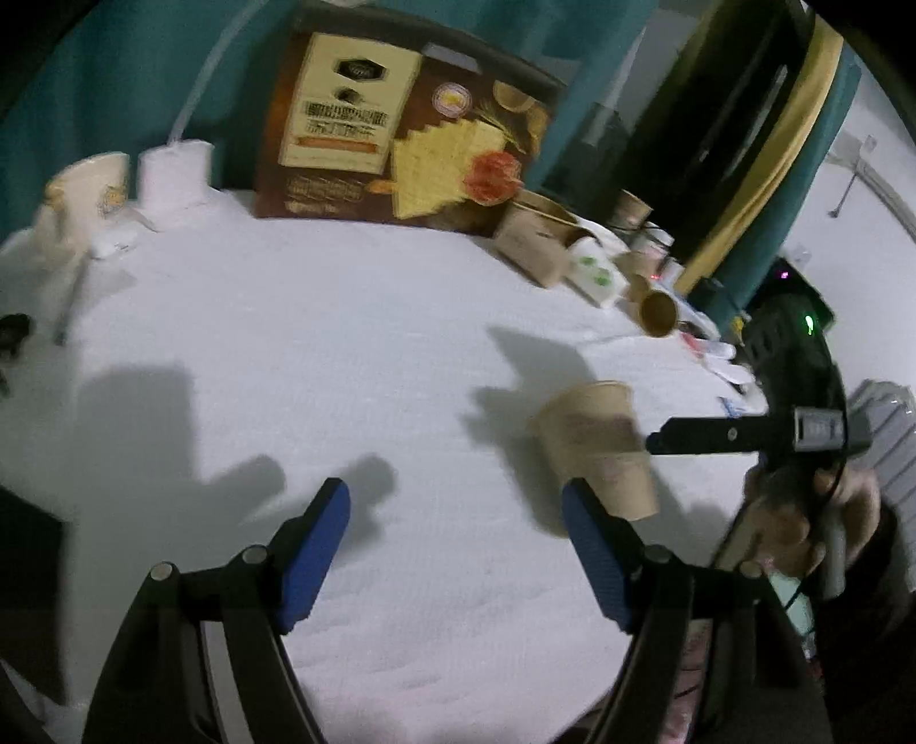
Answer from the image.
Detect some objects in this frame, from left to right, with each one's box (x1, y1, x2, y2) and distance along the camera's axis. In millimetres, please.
- brown paper bag: [495, 211, 569, 288]; 396 mm
- brown paper cup: [533, 382, 658, 521]; 194 mm
- brown paper cup: [607, 190, 652, 230]; 606 mm
- brown paper cup: [614, 251, 658, 278]; 524 mm
- brown paper cup: [637, 291, 678, 338]; 460 mm

